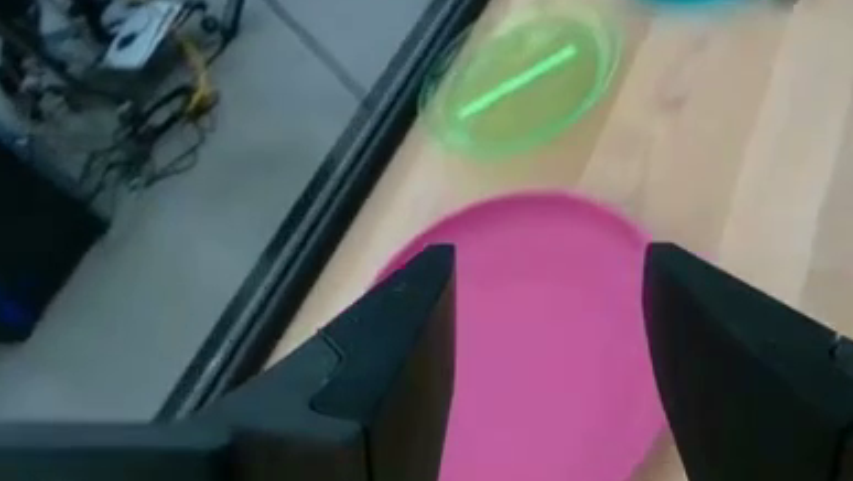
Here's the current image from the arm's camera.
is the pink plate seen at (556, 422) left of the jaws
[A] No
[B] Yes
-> [A]
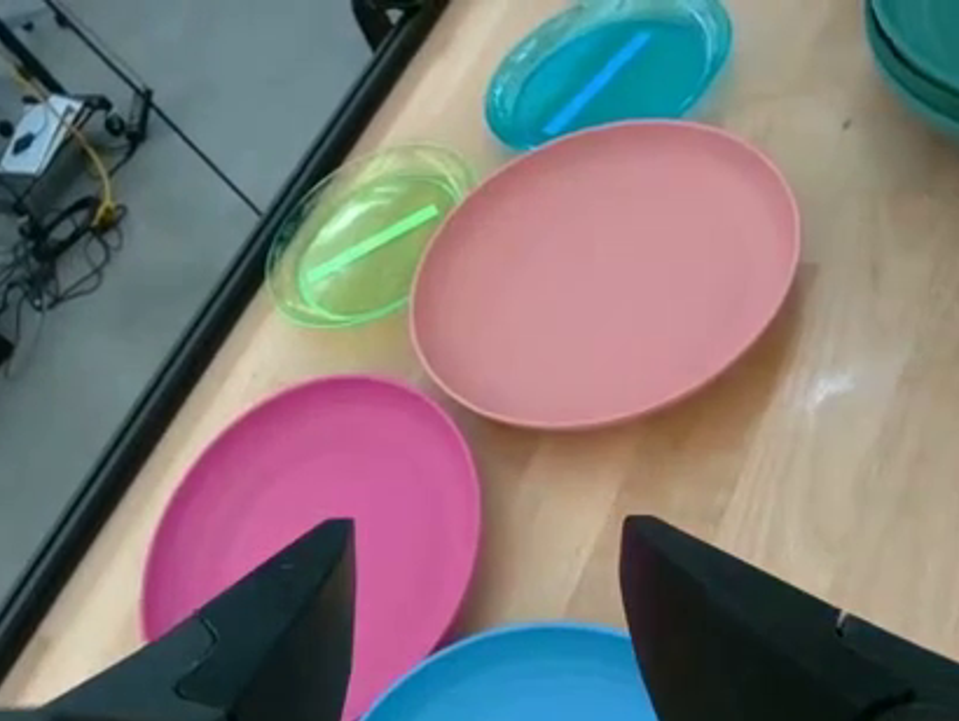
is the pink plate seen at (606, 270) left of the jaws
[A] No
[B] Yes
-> [A]
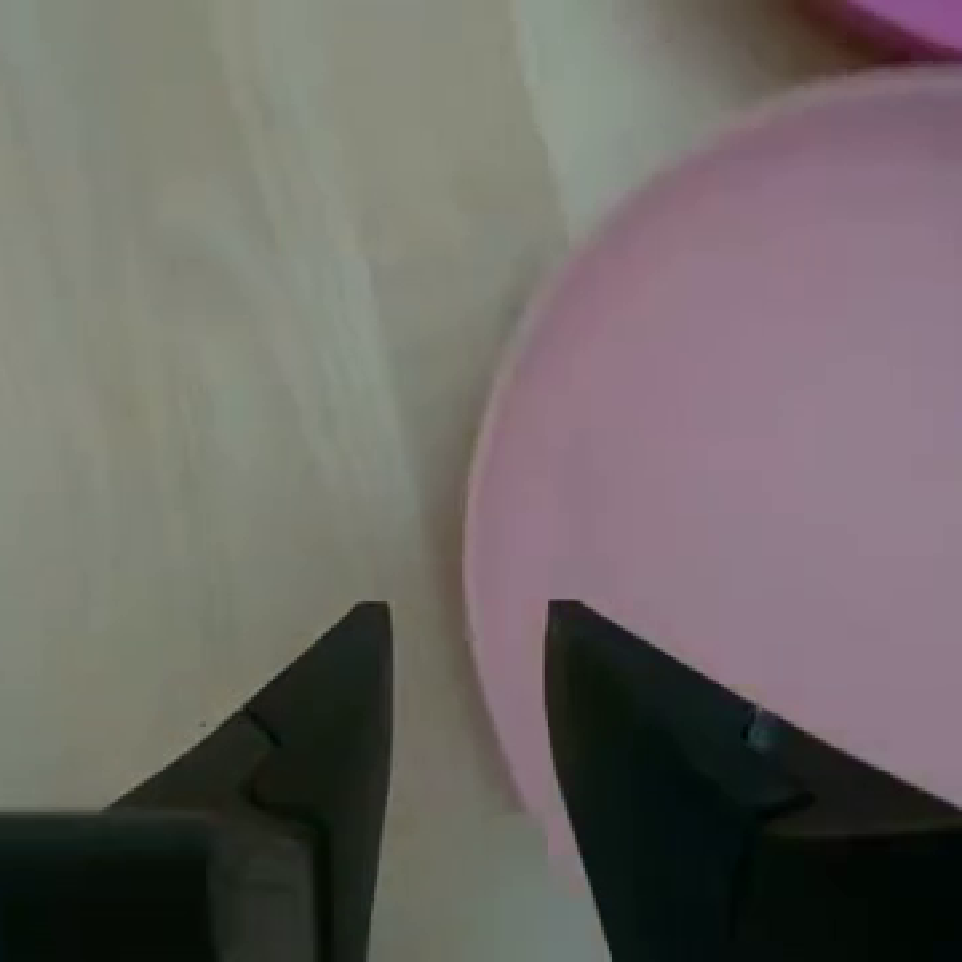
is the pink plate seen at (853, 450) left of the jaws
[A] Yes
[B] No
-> [B]
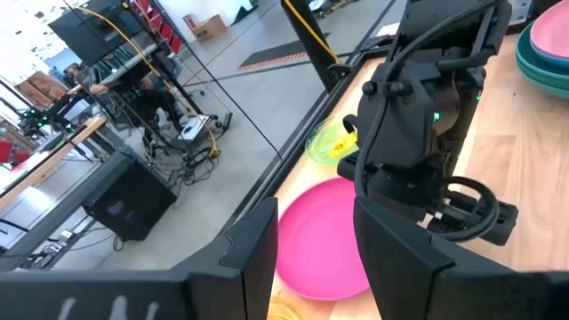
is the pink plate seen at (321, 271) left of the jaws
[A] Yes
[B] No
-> [B]
